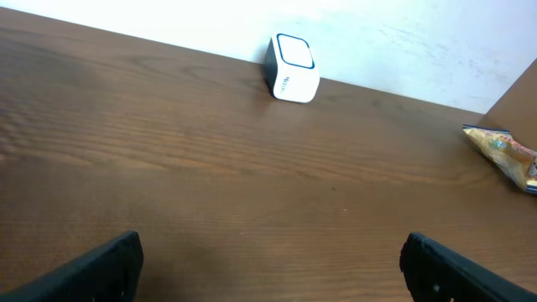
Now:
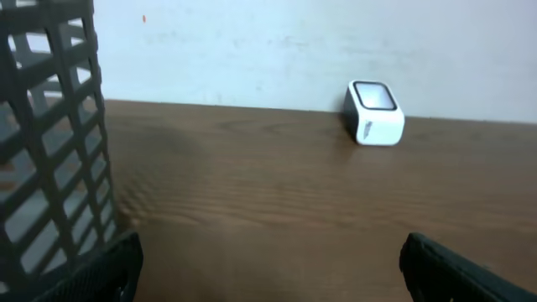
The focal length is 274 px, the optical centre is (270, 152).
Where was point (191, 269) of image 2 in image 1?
[77, 211]
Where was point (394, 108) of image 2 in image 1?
[312, 67]
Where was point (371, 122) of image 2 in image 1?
[288, 78]
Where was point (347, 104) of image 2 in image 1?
[269, 56]
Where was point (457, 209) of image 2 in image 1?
[350, 164]
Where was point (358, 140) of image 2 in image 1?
[275, 94]
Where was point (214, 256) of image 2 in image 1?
[106, 198]
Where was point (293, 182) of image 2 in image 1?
[204, 128]
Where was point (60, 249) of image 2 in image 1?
out of view
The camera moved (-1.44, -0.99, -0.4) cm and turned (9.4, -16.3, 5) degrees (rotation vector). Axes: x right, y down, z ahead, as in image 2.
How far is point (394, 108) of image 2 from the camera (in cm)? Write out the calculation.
Match in image 1: (312, 67)
Lens distortion: small
Without the rotation = (312, 67) rotated by (-9.4, 16.3, -5) degrees = (388, 103)
Parallax in x = 388 - 394 = -6 px, too small to triangulate
Depth by eye: about 49.5 cm
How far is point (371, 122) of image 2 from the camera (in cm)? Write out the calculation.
Match in image 1: (288, 78)
Lens distortion: small
Without the rotation = (288, 78) rotated by (-9.4, 16.3, -5) degrees = (363, 117)
Parallax in x = 363 - 371 = -8 px, too small to triangulate
Depth by eye: about 48.0 cm
